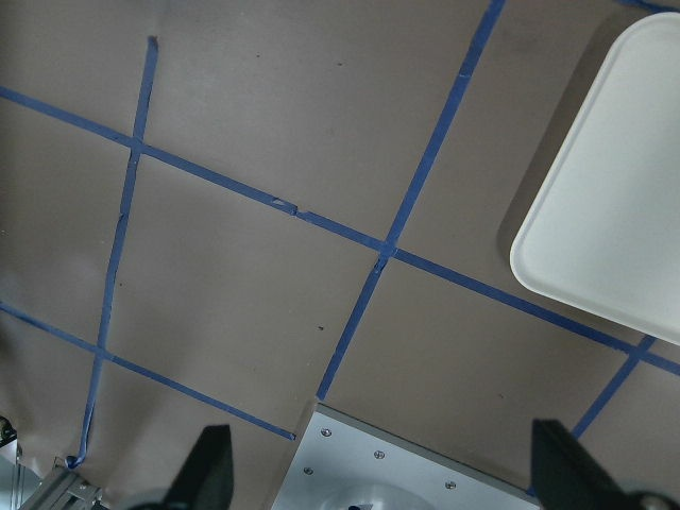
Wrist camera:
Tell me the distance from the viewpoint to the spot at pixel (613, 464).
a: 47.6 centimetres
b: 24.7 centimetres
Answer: a
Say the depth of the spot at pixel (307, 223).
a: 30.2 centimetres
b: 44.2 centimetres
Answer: b
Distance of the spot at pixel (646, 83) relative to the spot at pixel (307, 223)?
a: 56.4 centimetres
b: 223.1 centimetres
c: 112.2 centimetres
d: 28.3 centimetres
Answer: d
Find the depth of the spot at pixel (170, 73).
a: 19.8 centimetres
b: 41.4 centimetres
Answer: b
